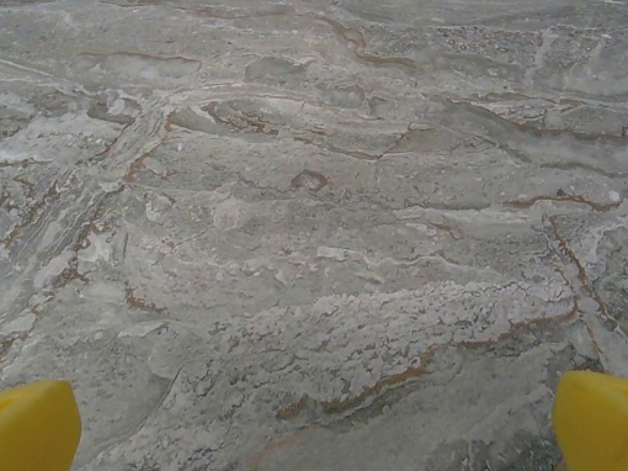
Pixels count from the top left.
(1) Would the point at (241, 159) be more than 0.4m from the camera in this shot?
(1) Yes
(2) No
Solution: (2)
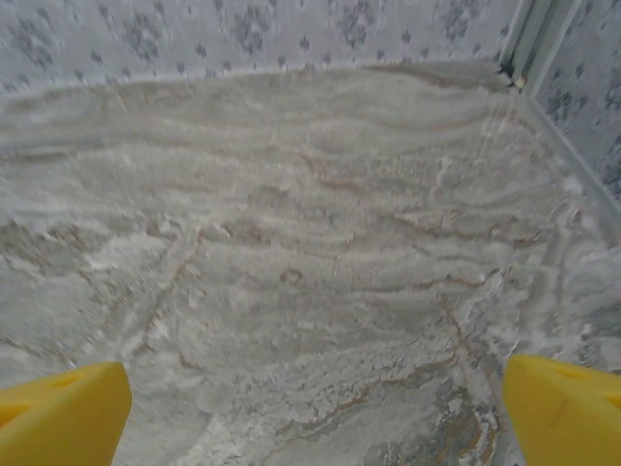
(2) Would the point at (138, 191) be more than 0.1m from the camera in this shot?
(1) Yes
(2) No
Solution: (1)
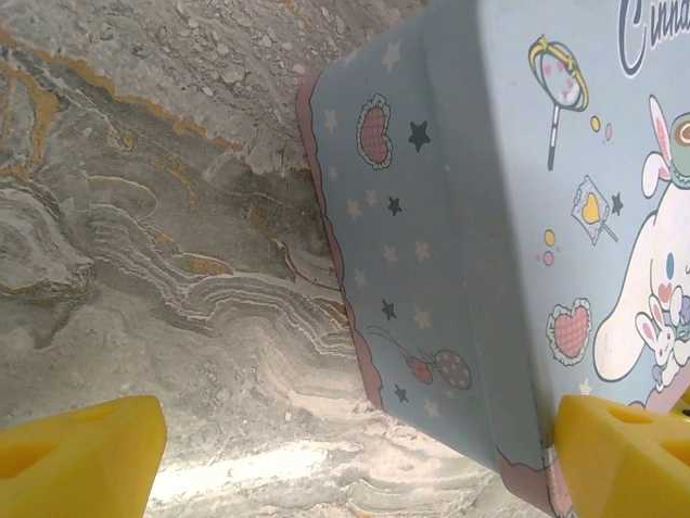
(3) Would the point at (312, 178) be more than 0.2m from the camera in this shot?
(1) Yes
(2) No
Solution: (2)
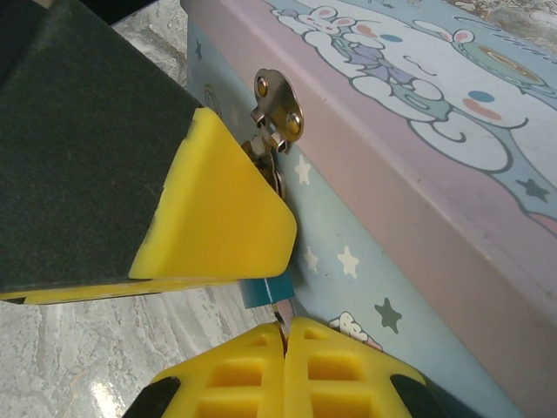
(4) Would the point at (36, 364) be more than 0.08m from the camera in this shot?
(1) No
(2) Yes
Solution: (2)
